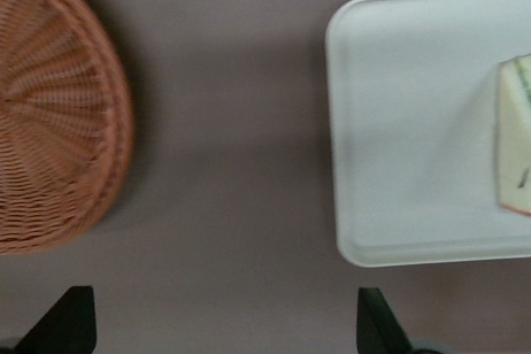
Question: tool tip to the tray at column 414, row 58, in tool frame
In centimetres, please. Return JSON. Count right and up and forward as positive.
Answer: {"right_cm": 14.5, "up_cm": 9.3, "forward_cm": 24.0}

